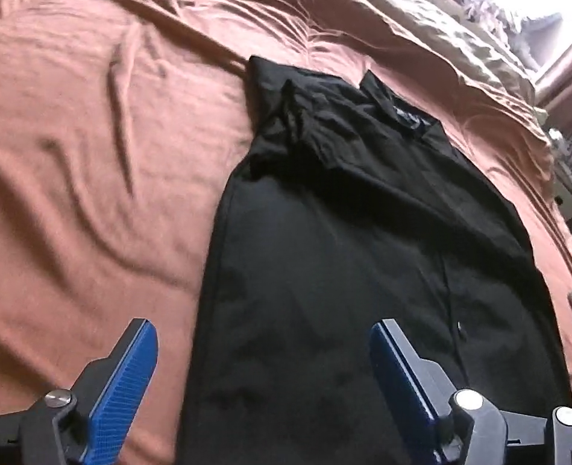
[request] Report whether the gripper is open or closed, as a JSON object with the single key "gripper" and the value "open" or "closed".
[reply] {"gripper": "open"}
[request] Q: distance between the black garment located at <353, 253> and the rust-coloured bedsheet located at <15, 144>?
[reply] About 27.9 cm
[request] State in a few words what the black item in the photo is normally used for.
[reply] Wearing as clothing
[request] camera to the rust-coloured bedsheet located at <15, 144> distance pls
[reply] About 20.9 cm
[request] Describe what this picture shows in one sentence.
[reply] A black garment lies spread on a wrinkled, rust-coloured sheet, with two blue-padded gripper fingers reaching in from the bottom of the view.
